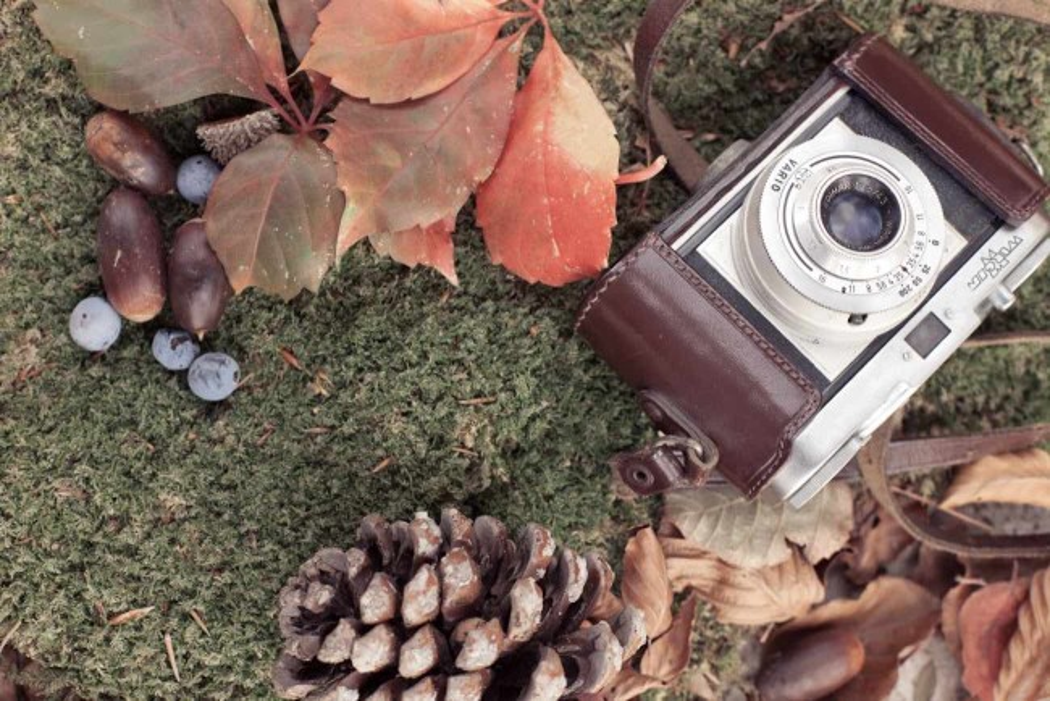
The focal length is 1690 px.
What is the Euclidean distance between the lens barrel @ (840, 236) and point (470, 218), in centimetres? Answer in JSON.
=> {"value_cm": 11.6}
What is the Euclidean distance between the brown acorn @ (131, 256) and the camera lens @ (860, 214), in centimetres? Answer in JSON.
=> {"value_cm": 21.7}
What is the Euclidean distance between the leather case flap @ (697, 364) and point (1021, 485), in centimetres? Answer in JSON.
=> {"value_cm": 14.9}
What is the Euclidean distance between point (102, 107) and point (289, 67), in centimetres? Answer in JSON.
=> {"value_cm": 5.8}
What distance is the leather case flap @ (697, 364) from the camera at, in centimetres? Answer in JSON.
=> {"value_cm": 49.8}
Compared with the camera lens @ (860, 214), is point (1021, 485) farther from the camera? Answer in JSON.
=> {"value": true}
